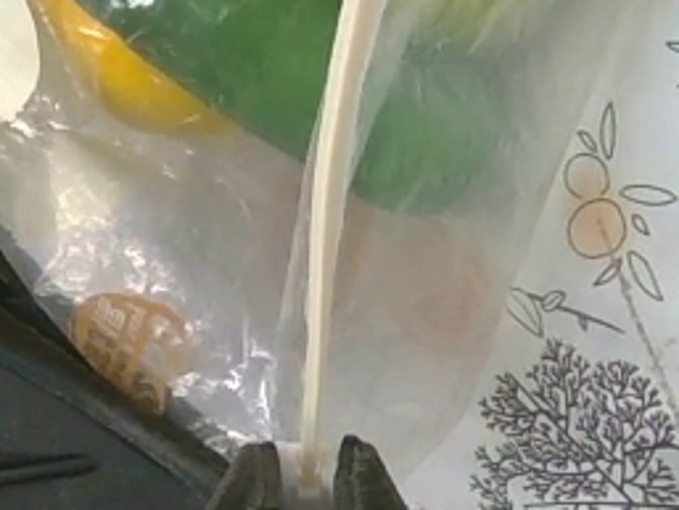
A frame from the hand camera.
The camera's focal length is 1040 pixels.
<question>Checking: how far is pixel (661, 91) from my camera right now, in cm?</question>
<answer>Around 18.7 cm.</answer>
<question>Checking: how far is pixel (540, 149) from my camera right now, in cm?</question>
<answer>Around 19.1 cm.</answer>
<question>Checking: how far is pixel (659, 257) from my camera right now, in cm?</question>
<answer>Around 19.0 cm.</answer>
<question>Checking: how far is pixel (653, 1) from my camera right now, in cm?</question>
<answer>Around 18.7 cm.</answer>
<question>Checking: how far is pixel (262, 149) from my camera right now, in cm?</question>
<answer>Around 14.6 cm.</answer>
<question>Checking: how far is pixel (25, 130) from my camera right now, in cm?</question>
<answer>Around 16.0 cm.</answer>
